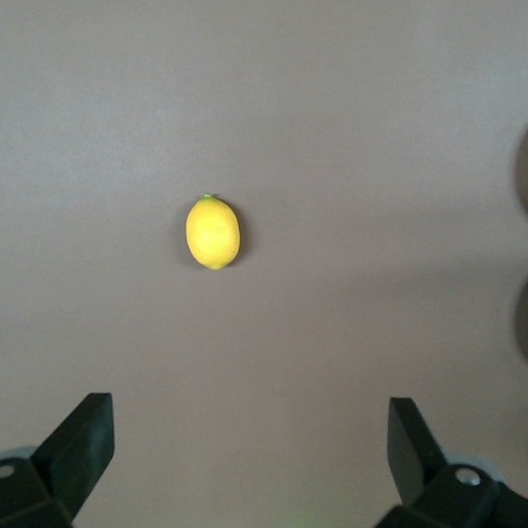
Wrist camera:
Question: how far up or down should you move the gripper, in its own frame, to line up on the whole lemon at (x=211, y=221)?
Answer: Up: 0.056 m.

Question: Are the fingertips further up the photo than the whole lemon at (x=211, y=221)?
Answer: No.

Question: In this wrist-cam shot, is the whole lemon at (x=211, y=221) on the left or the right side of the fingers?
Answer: Left.

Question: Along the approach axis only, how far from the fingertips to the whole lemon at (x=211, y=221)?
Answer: 0.370 m.

